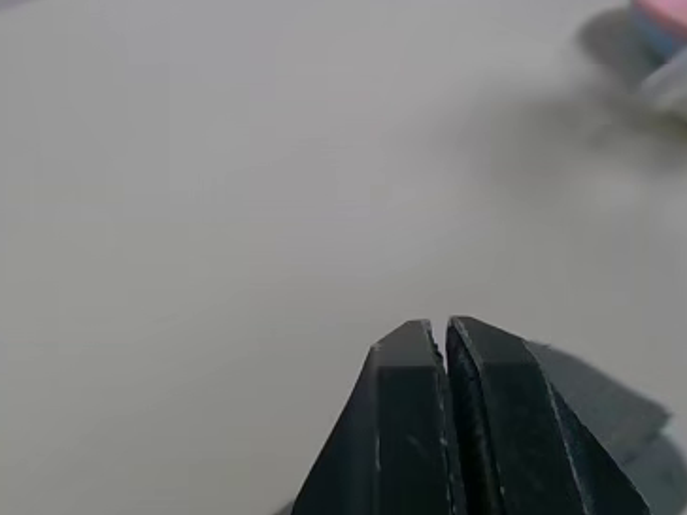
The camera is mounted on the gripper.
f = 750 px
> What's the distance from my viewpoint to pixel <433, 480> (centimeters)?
around 6.4 cm
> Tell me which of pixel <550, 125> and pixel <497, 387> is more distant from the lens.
pixel <550, 125>
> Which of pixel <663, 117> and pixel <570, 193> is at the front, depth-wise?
pixel <570, 193>
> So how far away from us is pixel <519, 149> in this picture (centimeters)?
around 34.2 cm
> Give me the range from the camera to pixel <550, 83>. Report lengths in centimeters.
around 40.0 cm
